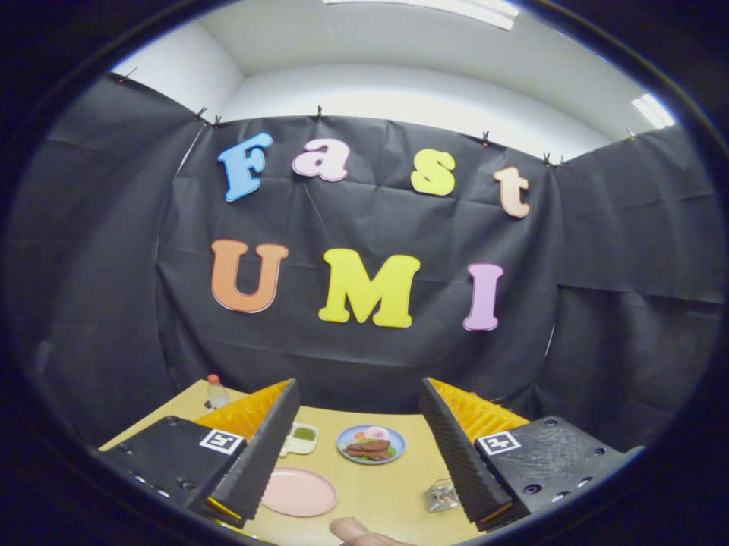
In camera coordinates, the point at (199, 306) has a depth of 0.864 meters.
Of the point at (192, 403) and the point at (431, 209), the lower depth value goes to the point at (192, 403).
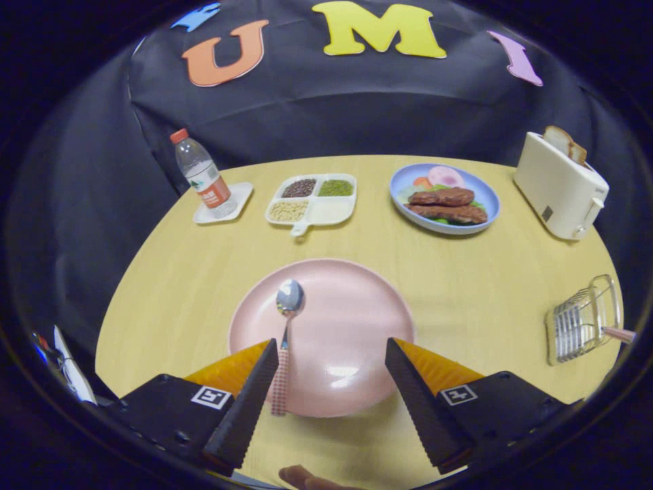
In camera coordinates, the point at (365, 148) has a depth of 0.613 meters.
Of the point at (295, 363) and the point at (266, 122), the lower depth value goes to the point at (295, 363).
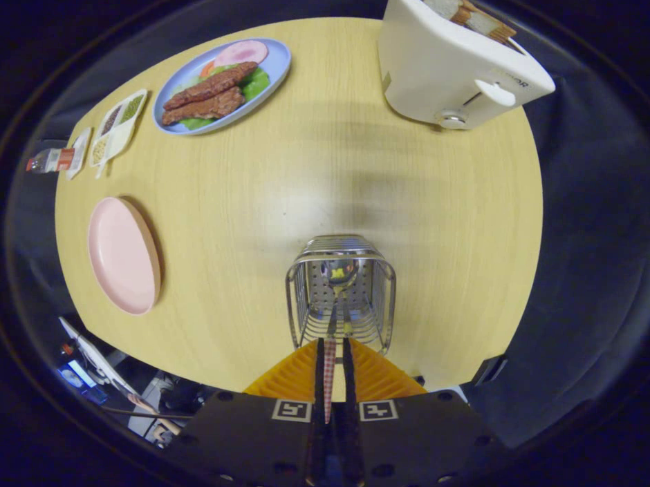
In camera coordinates, the point at (456, 165) has a depth of 0.224 meters.
